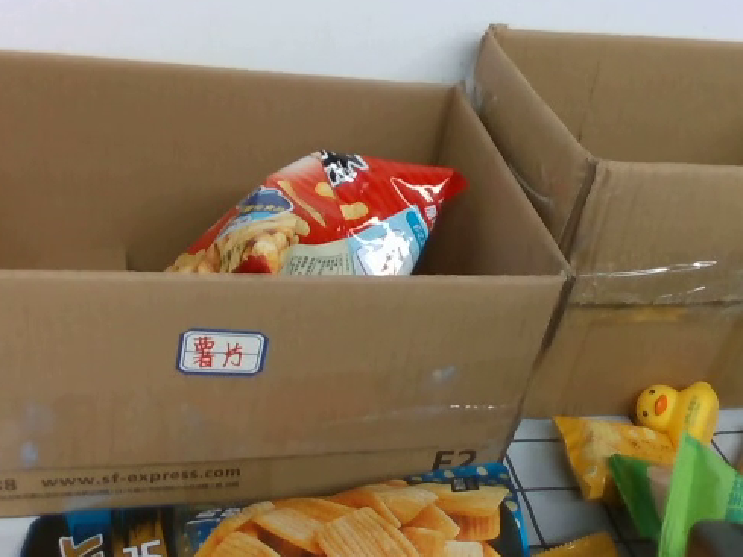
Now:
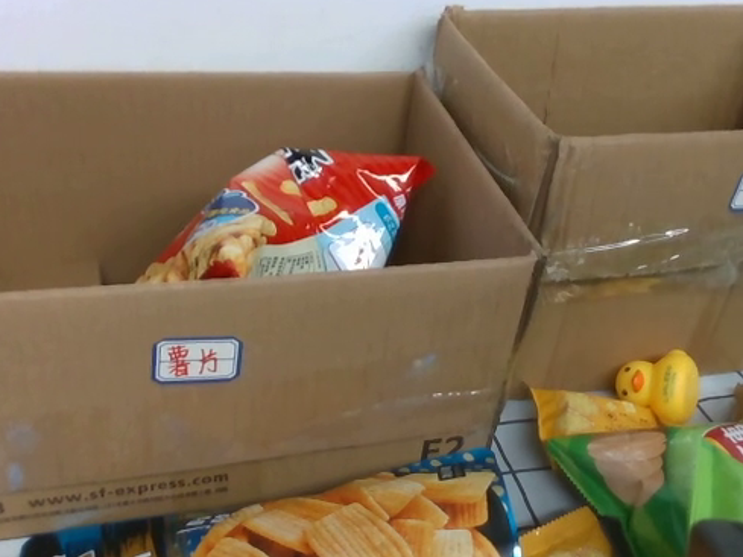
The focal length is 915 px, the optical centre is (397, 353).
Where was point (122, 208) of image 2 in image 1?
[153, 198]
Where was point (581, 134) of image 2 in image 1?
[618, 159]
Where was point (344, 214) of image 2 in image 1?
[374, 220]
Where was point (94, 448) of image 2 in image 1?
[112, 432]
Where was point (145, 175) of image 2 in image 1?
[179, 166]
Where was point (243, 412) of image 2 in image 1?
[262, 408]
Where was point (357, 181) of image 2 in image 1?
[391, 188]
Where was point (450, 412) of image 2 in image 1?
[466, 424]
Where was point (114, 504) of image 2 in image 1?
[125, 490]
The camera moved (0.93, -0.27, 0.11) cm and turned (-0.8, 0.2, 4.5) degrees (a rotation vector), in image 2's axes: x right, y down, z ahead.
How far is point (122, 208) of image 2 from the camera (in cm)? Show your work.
Match in image 1: (153, 198)
Lens distortion: small
With the camera's turn undone = (153, 198) rotated by (0.8, -0.2, -4.5) degrees = (137, 205)
Disparity in x = 137 − 122 = 15 px
Pixels from centre = 137 − 397 = -260 px
Depth = (focal length × move right − pixels from centre × move ahead) ÷ disparity = (915 × 0.93 − (-260) × 0.11) ÷ 15 = (850.95 − (-28.6)) ÷ 15 = 879.55 ÷ 15 = 58.6 cm
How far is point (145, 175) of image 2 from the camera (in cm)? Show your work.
Match in image 1: (179, 166)
Lens distortion: small
With the camera's turn undone = (179, 166) rotated by (0.8, -0.2, -4.5) degrees = (160, 170)
Disparity in x = 160 − 145 = 15 px
Pixels from centre = 160 − 397 = -237 px
Depth = (focal length × move right − pixels from centre × move ahead) ÷ disparity = (915 × 0.93 − (-237) × 0.11) ÷ 15 = (850.95 − (-26.07)) ÷ 15 = 877.02 ÷ 15 = 58.5 cm
